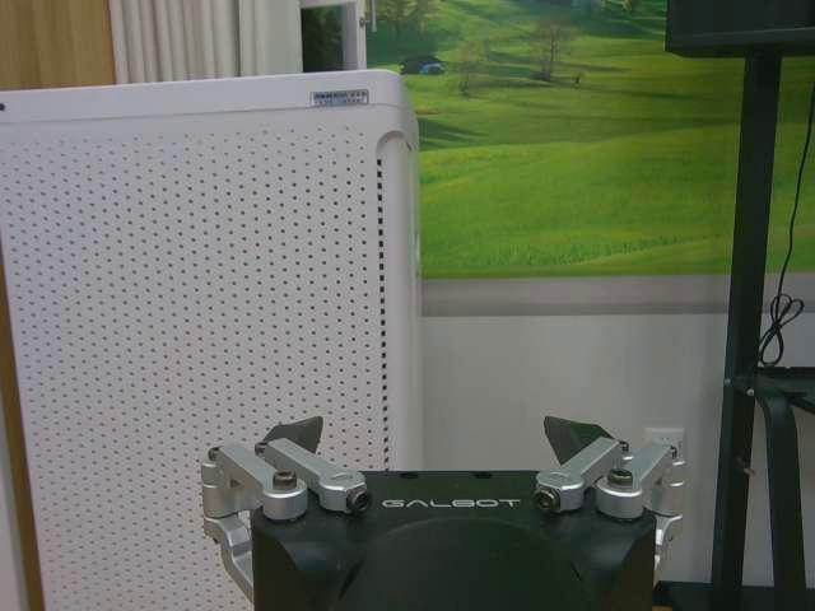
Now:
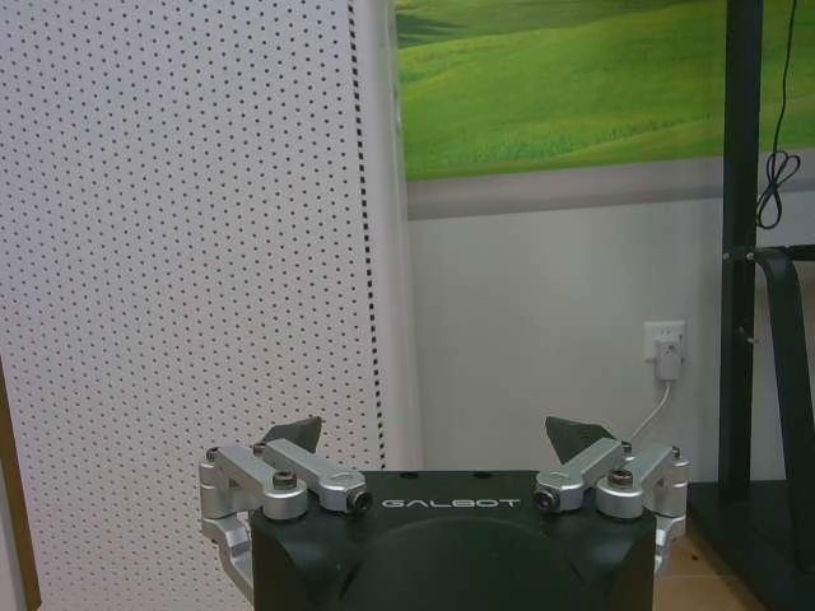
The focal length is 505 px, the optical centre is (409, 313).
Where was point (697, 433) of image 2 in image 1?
[690, 533]
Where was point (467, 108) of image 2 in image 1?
[483, 213]
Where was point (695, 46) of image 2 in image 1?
[708, 168]
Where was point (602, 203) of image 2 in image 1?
[610, 311]
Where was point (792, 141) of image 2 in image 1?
[802, 265]
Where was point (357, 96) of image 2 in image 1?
[383, 282]
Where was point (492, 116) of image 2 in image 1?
[507, 222]
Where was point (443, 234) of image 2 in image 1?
[454, 332]
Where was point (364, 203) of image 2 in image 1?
[386, 380]
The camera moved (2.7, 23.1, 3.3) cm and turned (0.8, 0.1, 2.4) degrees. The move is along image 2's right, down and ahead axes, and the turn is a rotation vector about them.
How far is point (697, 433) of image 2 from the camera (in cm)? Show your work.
Same point in image 1: (690, 533)
Lens distortion: small
Without the rotation = (690, 533) rotated by (-0.8, -0.1, -2.4) degrees = (700, 529)
Parallax in y = 529 - 433 = 96 px
Pixels from centre = 529 - 313 = 216 px
Depth = (focal length * move down - pixels from centre * move ahead) / parallax = (505 * 23.1 - 216 * 3.3) / 96 = (11665.5 - 712.8) / 96 = 10952.7 / 96 = 114.1 cm
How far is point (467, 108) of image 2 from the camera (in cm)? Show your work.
Same point in image 1: (483, 213)
Lens distortion: small
Without the rotation = (483, 213) rotated by (-0.8, -0.1, -2.4) degrees = (478, 217)
Parallax in y = 217 - 108 = 109 px
Pixels from centre = 217 - 313 = -96 px
Depth = (focal length * move down - pixels from centre * move ahead) / parallax = (505 * 23.1 - (-96) * 3.3) / 109 = (11665.5 - (-316.8)) / 109 = 11982.3 / 109 = 109.9 cm
